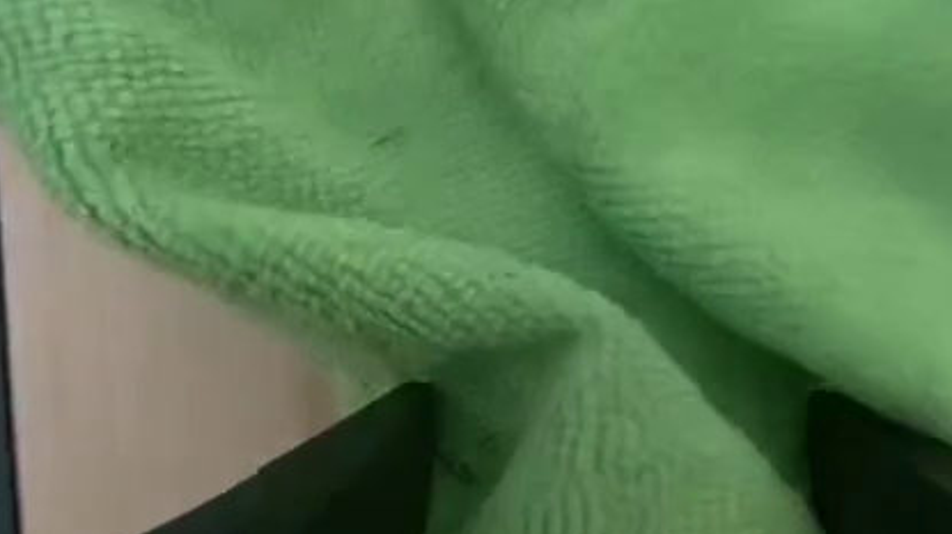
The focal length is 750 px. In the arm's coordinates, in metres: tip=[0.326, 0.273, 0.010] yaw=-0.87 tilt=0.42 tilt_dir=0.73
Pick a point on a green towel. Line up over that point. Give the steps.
Green towel: at (645, 145)
Where the gripper would land: (626, 412)
Error right in the image: about 0.002 m
Error up in the image: about 0.036 m
Image right, in the arm's axes = (cos(yaw), sin(yaw)) = (cos(-0.87), sin(-0.87)) = (0.645, -0.764)
Image up, in the arm's axes = (-sin(yaw), cos(yaw)) = (0.764, 0.645)
Move = error right * image right + error up * image up = 0.002 * (0.645, -0.764) + 0.036 * (0.764, 0.645) = (0.029, 0.022) m
Target = tip + move = (0.326, 0.273) + (0.029, 0.022) = (0.355, 0.295) m
Length of the move = sqrt(0.029^2 + 0.022^2) = 0.036 m
Lined up already (within 0.02 m)? 0.036 >= 0.02, so no
